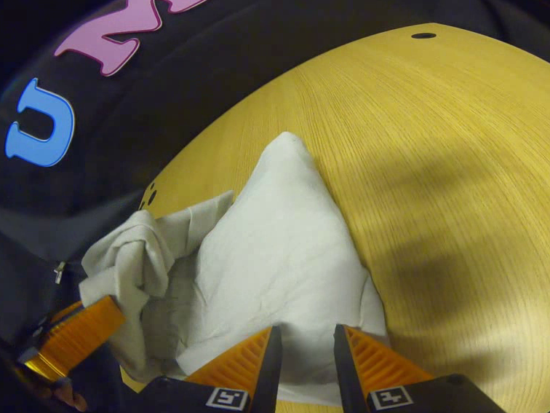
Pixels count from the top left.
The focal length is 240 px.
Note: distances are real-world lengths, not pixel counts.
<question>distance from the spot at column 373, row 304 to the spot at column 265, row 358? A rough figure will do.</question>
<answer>0.09 meters</answer>
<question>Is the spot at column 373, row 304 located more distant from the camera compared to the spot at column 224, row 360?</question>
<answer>yes</answer>
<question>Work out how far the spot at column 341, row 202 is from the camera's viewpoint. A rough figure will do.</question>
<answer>It's 0.22 meters away.</answer>
